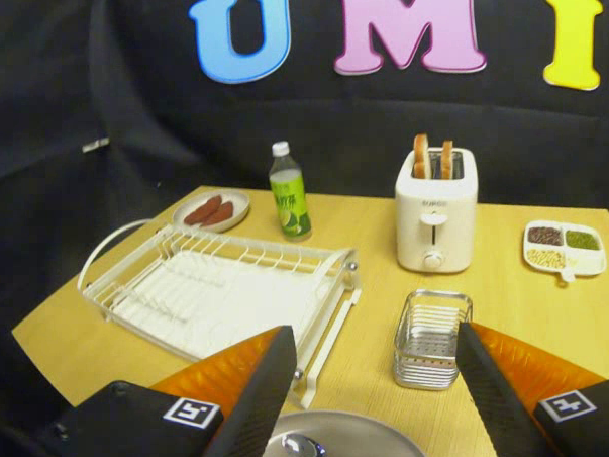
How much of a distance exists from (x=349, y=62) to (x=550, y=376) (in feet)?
2.452

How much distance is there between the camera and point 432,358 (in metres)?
0.284

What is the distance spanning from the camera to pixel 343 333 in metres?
0.431

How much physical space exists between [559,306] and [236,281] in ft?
1.634

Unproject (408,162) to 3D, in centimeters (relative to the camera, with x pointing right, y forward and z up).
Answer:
(17.4, 52.8, 12.8)

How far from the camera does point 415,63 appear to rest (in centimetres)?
60.0

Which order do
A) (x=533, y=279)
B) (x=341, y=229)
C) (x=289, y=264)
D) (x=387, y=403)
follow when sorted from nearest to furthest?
(x=387, y=403), (x=533, y=279), (x=289, y=264), (x=341, y=229)

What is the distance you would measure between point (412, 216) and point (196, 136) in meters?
0.740

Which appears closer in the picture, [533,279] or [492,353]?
[492,353]

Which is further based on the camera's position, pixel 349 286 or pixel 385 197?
pixel 385 197

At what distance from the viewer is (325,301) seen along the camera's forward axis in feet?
1.264

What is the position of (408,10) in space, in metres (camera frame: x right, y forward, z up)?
(0.193, 0.530, 0.529)

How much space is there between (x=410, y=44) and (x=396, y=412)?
0.749 m

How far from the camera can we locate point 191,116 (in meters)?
0.890

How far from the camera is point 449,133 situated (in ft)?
2.212

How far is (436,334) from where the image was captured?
1.205ft

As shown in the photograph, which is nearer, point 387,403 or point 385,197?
point 387,403

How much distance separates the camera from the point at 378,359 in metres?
0.377

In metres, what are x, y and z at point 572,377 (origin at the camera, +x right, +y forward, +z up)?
(0.082, 0.071, -0.061)

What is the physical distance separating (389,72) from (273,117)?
0.320 metres

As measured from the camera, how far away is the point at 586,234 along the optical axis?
441 mm

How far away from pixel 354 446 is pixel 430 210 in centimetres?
35.6

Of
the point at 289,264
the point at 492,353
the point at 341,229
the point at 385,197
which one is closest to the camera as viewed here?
the point at 492,353
